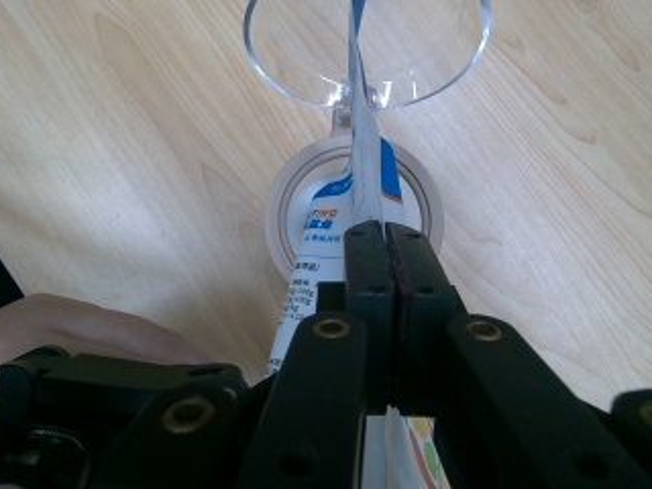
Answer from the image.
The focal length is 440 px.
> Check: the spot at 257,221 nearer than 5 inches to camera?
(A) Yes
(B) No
(B)
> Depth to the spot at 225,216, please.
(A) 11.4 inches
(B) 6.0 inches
(A)
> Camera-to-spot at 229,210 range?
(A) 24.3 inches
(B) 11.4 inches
(B)
